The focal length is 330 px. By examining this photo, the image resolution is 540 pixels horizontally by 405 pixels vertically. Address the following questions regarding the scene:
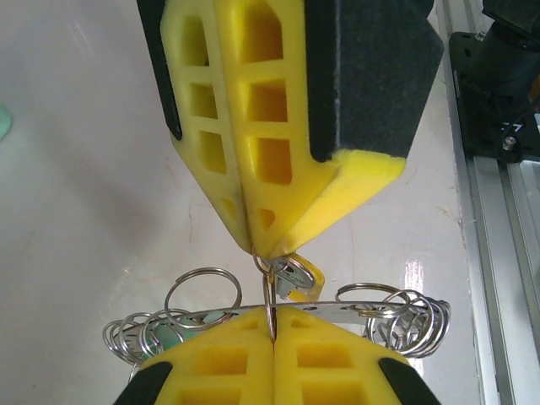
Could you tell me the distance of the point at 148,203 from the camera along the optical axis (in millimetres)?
285

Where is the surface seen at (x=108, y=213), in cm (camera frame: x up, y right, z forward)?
(-0.9, -13.7, 28.0)

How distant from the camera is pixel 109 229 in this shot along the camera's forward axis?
27.1cm

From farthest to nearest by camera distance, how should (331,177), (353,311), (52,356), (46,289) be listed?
(46,289) > (52,356) > (353,311) > (331,177)

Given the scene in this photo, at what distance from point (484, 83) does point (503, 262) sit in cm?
18.6

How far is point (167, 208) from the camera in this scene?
0.283 metres

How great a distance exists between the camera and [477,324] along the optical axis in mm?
232

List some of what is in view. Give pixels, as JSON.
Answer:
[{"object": "keyring", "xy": [350, 310]}]

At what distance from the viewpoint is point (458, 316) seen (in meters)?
0.234

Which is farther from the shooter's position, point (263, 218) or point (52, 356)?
point (52, 356)

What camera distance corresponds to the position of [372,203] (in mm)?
285

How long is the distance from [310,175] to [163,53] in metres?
0.046

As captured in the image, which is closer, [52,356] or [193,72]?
[193,72]

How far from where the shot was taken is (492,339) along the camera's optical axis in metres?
0.226

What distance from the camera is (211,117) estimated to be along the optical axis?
80 mm

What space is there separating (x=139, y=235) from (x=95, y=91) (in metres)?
0.198

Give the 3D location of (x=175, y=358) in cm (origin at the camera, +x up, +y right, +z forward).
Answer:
(-3.1, -1.9, 6.6)
